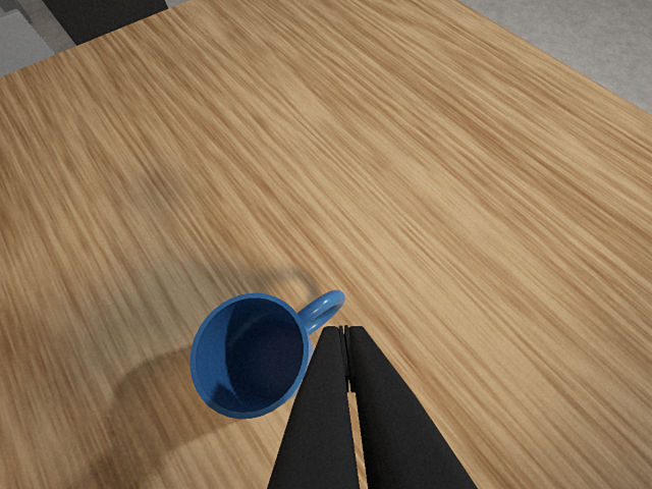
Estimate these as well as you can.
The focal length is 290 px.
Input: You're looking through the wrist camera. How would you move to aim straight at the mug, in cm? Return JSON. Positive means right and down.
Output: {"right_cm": -6.4, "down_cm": 7.3}
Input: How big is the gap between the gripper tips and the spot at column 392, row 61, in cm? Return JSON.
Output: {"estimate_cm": 39.1}
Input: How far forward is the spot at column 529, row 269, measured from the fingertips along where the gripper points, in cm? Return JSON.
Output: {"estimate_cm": 13.4}
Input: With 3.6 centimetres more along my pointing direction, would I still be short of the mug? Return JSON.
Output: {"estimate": true}
